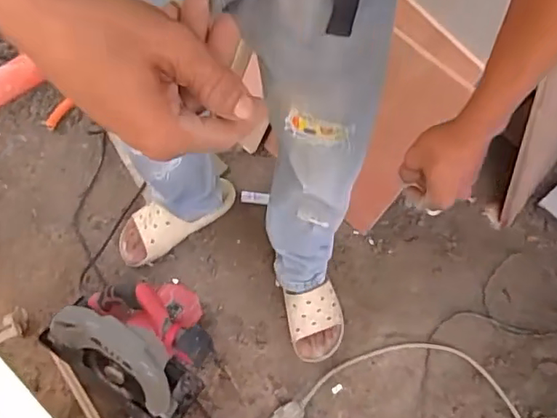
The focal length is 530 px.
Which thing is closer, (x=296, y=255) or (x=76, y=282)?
(x=296, y=255)

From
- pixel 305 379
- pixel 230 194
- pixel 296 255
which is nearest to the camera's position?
pixel 296 255

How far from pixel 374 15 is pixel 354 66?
5.9cm

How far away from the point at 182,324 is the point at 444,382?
51.1cm

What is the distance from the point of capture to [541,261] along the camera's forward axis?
3.667 feet

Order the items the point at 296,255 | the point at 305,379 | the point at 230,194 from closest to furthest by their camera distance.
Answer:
the point at 296,255 < the point at 305,379 < the point at 230,194

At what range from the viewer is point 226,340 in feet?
3.474

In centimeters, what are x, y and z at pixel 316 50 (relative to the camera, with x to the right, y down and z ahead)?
(4.0, -16.6, 56.4)

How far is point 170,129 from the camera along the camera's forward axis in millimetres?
275

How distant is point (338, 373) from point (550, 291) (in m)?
0.466

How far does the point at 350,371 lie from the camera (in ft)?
3.349

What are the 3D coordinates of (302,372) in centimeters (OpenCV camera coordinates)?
(4.6, 31.6, 102.4)

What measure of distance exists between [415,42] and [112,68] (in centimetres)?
77.3

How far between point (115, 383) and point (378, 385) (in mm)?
486

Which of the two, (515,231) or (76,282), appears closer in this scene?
(76,282)

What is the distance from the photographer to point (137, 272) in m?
1.088

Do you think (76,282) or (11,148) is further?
(11,148)

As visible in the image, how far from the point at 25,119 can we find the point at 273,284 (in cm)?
66.7

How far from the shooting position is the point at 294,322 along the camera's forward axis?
1007mm

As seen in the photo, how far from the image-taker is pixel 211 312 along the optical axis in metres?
1.085

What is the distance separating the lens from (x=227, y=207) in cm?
111.5

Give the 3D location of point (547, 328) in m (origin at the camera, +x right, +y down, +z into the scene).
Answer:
(0.537, 0.239, 1.064)

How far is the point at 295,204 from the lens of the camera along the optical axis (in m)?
0.835
